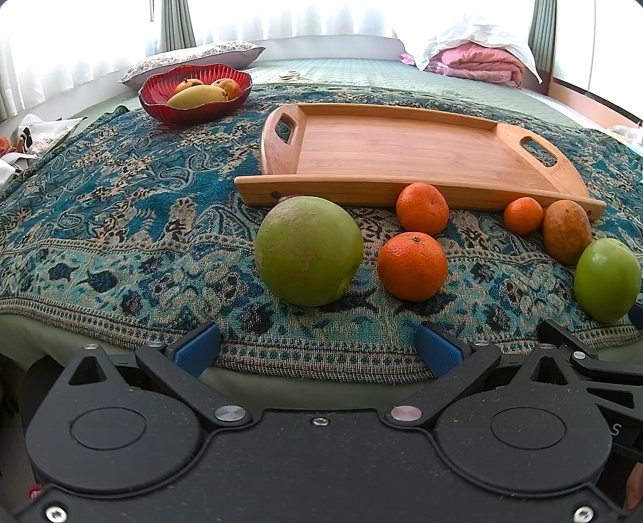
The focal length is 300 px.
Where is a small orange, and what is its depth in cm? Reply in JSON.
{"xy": [412, 262], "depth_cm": 15.3}
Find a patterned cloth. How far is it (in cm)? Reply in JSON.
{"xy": [125, 240], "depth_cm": 20.6}
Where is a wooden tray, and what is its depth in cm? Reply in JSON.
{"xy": [345, 153], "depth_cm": 30.1}
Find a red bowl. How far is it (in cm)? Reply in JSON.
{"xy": [157, 89], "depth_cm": 45.1}
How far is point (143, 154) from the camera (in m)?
0.36
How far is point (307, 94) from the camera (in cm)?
54.2
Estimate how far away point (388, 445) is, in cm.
5.0
